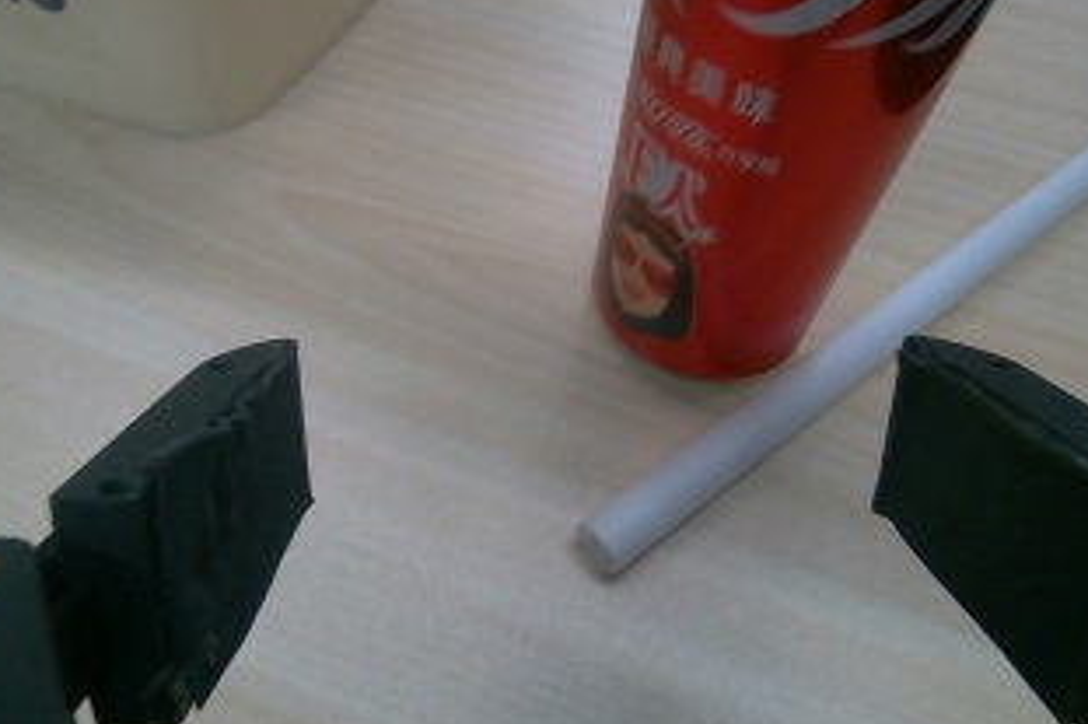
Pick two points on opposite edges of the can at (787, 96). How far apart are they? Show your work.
Real size: about 5.3 cm
Endpoints: (642, 13), (899, 161)
Apparent size = sqrt((899 - 642)^2 + (161 - 13)^2) = 297 px
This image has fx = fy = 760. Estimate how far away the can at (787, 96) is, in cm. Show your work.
Distance from the camera = focal length * real size / apparent size = 760 * 5.3 / 297 = 13.6 cm
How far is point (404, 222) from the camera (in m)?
0.218
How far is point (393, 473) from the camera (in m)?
0.171
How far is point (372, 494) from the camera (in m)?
0.168
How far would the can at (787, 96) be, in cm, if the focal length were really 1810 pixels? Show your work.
Distance from the camera = focal length * real size / apparent size = 1810 * 5.3 / 297 = 32.3 cm
